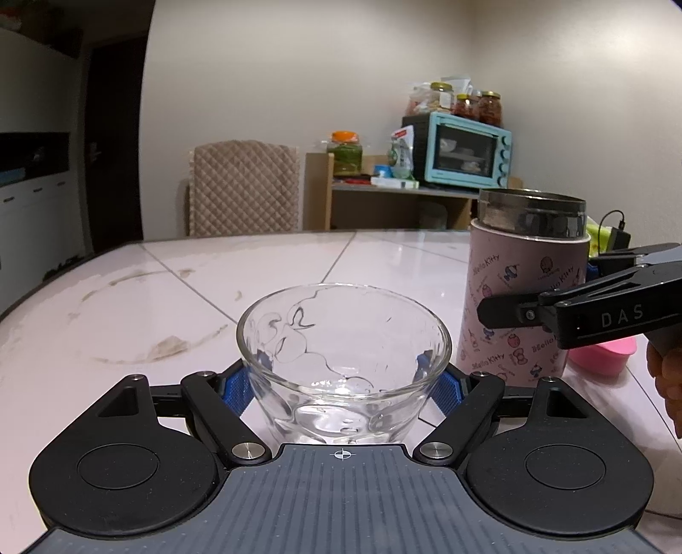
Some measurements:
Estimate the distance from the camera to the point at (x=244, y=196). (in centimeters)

about 109.8 cm

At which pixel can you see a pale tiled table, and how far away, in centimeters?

(x=383, y=264), 46.1 cm

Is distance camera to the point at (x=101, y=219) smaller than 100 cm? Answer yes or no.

no

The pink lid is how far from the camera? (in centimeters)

about 20.5 cm

